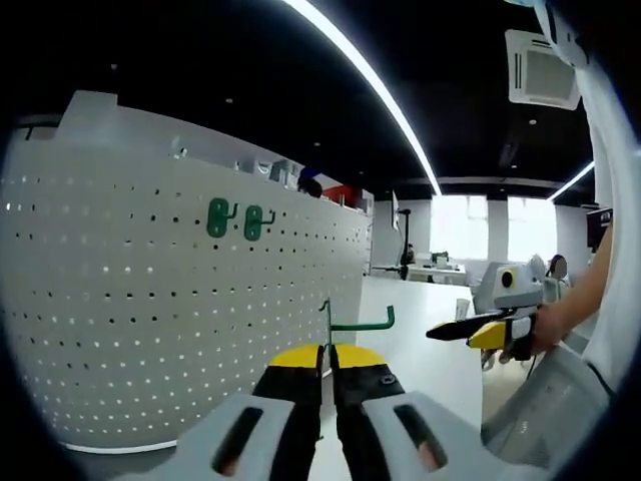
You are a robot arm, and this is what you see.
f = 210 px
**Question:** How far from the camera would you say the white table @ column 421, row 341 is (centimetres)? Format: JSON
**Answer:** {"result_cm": 58.7}

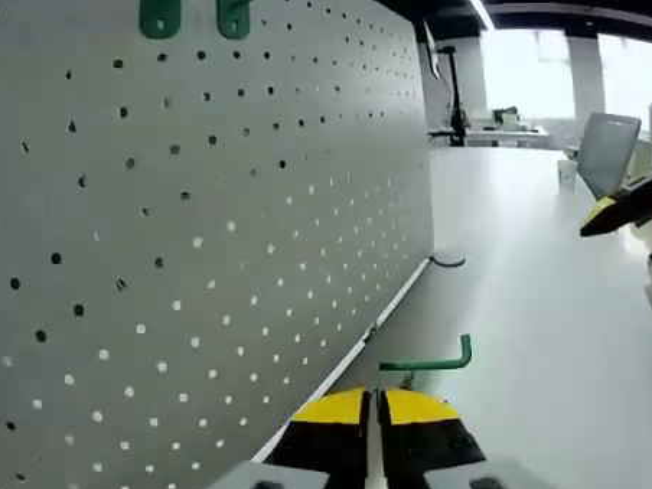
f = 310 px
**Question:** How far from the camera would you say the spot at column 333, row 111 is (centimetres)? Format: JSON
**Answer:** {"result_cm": 24.0}

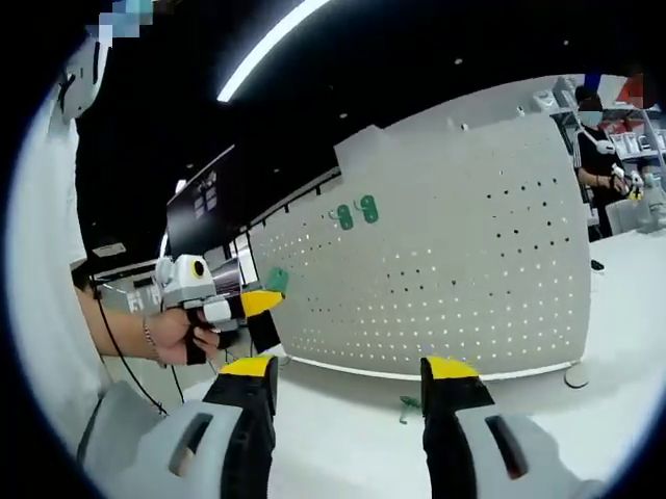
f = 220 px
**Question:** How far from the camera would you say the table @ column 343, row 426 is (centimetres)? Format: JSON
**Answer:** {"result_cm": 26.9}

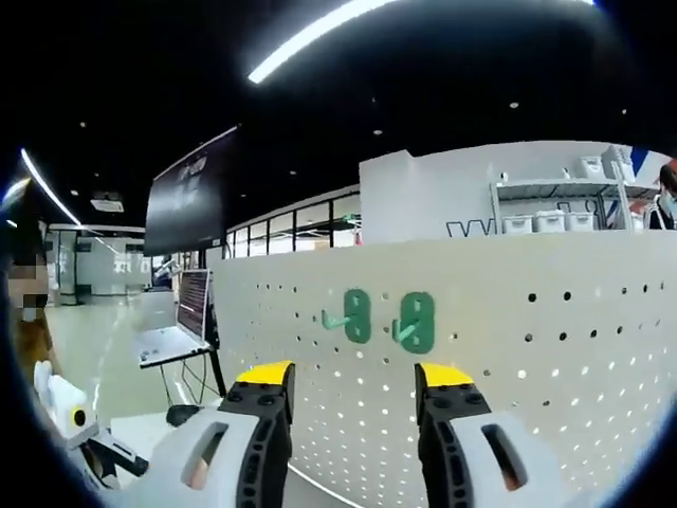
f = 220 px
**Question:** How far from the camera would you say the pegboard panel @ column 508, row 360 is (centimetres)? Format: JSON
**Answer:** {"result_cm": 10.8}

